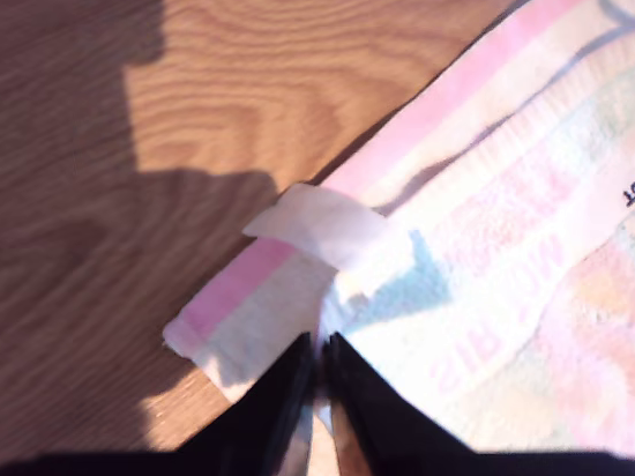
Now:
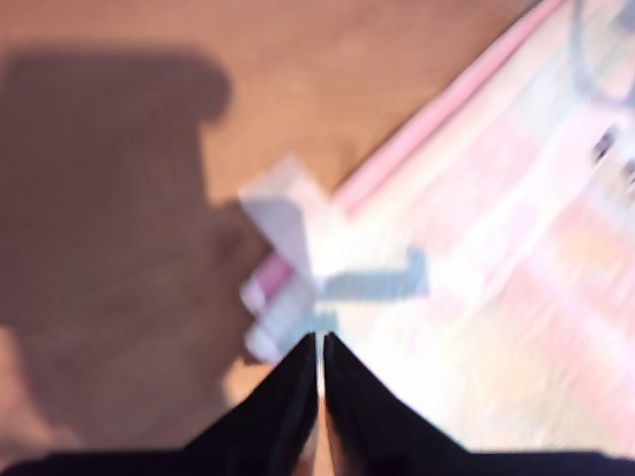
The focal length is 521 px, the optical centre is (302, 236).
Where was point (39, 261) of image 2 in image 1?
out of view
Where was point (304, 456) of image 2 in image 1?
on the gripper
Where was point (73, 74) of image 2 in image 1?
out of view
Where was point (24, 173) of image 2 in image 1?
out of view
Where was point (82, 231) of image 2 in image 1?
out of view
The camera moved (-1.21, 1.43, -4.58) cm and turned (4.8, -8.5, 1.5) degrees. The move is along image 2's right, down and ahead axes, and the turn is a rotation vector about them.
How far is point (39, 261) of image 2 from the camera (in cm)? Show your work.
In image 1: out of view, so can't triangulate
Estimated depth ≈ 20.0 cm
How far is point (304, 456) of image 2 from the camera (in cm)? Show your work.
In image 1: it moves with the camera, so can't triangulate
Estimated depth ≈ 10.3 cm
